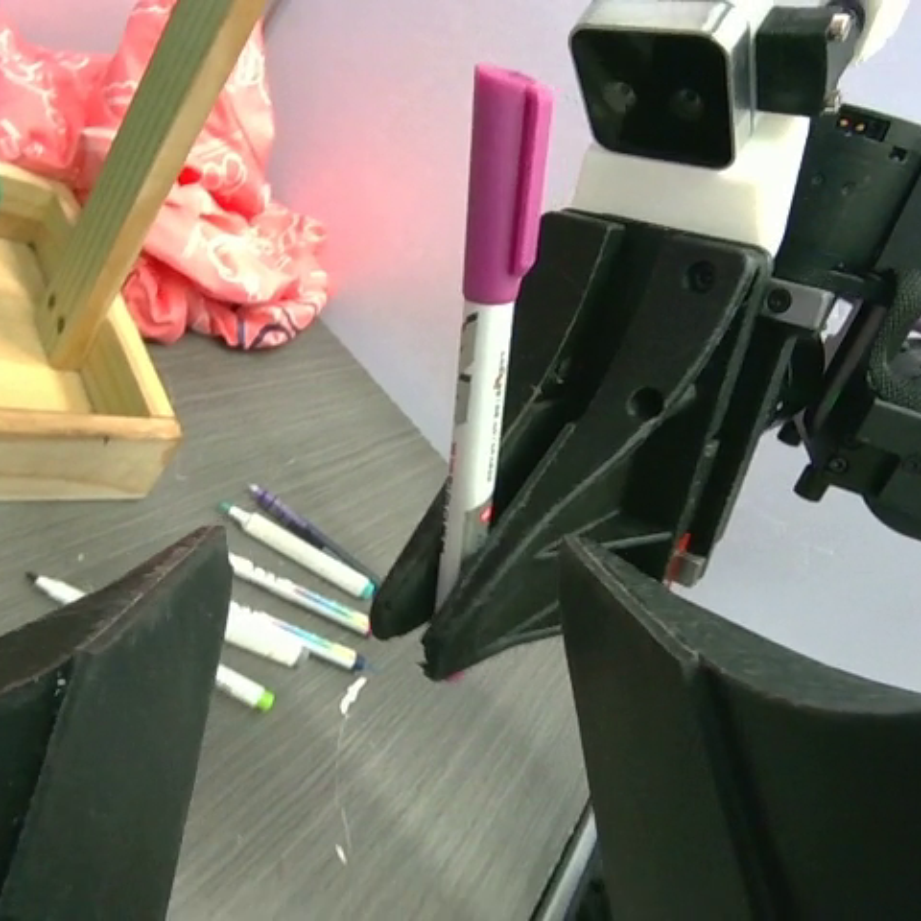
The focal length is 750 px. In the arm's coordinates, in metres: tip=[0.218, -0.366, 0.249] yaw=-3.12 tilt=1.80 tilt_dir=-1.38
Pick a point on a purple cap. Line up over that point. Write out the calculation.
Purple cap: at (511, 110)
Where the gripper would land: below the picture
Error right in the picture ≈ -0.028 m
Error up in the picture ≈ 0.026 m
Picture right, in the arm's axes = (cos(yaw), sin(yaw)) = (cos(-3.12), sin(-3.12)) = (-1.000, -0.022)
Picture up, in the arm's axes = (-sin(yaw), cos(yaw)) = (0.022, -1.000)
Move = error right × picture right + error up × picture up = -0.028 × (-1.000, -0.022) + 0.026 × (0.022, -1.000) = (0.029, -0.025) m
Target = tip + move = (0.218, -0.366) + (0.029, -0.025) = (0.247, -0.391) m
Length of the move = √(0.029² + (-0.025)²) = 0.038 m
Already lined up (within 0.02 m)? 0.038 ≥ 0.02, so no
